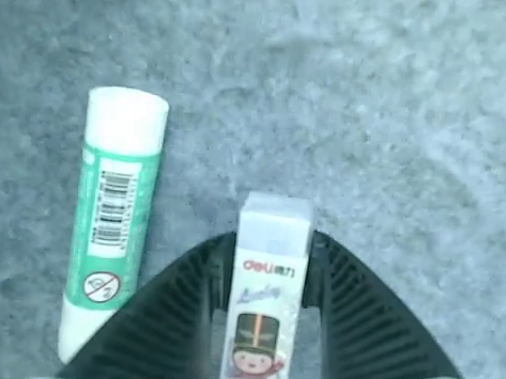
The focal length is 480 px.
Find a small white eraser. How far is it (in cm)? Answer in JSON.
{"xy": [260, 298], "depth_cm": 11.5}
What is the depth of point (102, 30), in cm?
13.1
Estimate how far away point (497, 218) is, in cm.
14.1
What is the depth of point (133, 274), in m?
0.137
